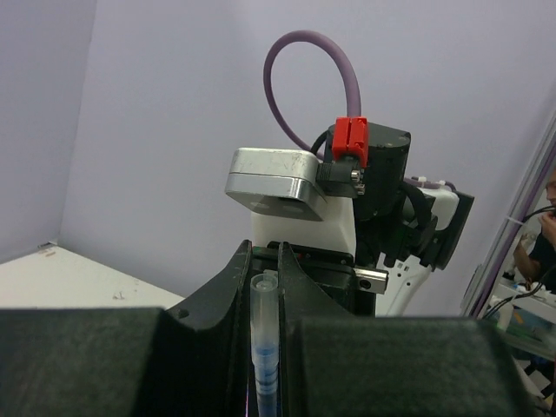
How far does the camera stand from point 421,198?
0.914ft

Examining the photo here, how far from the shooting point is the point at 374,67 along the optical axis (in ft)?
2.300

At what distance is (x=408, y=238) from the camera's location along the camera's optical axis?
0.927ft

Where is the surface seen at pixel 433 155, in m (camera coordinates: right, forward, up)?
(0.314, 0.707, 0.116)

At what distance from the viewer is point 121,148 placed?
2.800 feet

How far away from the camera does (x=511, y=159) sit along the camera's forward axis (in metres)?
0.677

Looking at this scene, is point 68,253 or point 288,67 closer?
point 288,67

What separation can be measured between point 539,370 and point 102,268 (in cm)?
150.9

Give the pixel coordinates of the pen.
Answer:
(265, 347)

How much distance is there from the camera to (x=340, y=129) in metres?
0.159

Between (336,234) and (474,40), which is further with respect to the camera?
(474,40)

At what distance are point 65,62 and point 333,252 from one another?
0.858 m

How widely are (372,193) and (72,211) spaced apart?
0.933 m

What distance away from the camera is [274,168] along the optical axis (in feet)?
0.504

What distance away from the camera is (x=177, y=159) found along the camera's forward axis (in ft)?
2.714

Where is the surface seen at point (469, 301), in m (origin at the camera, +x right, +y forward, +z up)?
(0.402, 0.725, -0.194)

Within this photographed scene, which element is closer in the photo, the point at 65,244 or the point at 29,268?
the point at 29,268

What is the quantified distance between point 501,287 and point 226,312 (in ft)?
2.747
